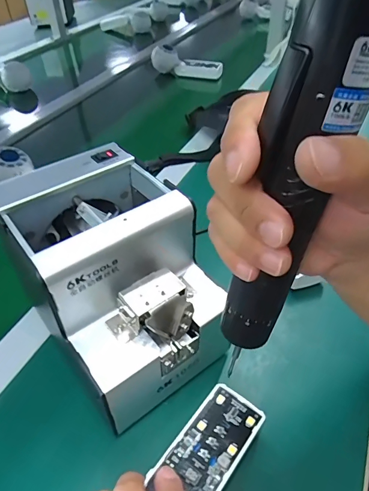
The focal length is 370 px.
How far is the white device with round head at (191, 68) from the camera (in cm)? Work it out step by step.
Endpoints: (150, 54), (220, 77)
Real size ≈ 17.3 cm
Size in the image = √((220 − 150)² + (77 − 54)²) = 74 px
Depth = focal length × real size ÷ size in the image = 370 × 17.3 ÷ 74 = 86.5 cm
